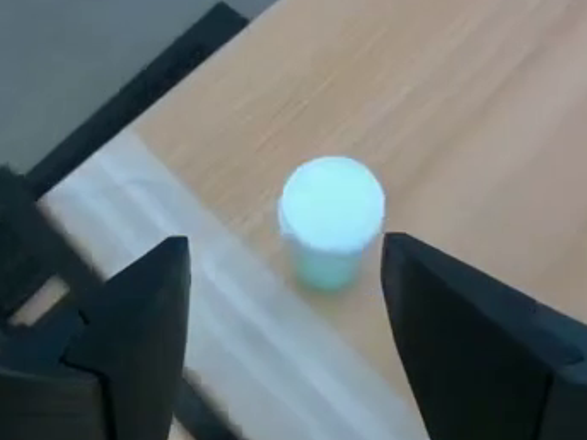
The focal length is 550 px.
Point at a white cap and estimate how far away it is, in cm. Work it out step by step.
Location: (333, 193)
Edge pixels: (278, 205), (383, 205)
Apparent span = 383 - 278 = 105 px
True span: about 2.6 cm
Distance from the camera = focal length * true span / apparent span = 550 * 2.6 / 105 = 13.6 cm
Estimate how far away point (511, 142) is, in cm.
20.4
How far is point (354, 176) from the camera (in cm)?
14.1
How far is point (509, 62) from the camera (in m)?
0.22
